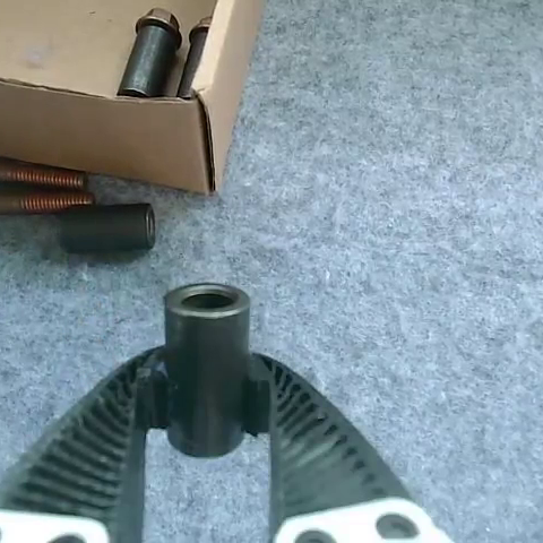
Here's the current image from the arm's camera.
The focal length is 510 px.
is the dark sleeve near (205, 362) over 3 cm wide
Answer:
No.
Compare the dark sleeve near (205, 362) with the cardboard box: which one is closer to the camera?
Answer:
dark sleeve
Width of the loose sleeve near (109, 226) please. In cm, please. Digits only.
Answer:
1.8
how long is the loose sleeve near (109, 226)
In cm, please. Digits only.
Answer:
3.7
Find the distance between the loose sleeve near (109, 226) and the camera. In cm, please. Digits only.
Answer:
19.5
